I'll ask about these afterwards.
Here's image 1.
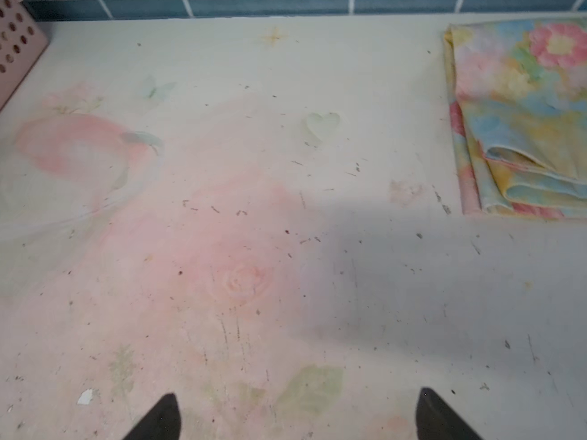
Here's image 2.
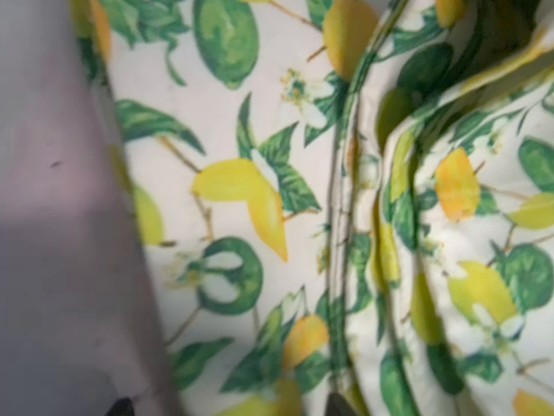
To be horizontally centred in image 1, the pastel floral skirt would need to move left.
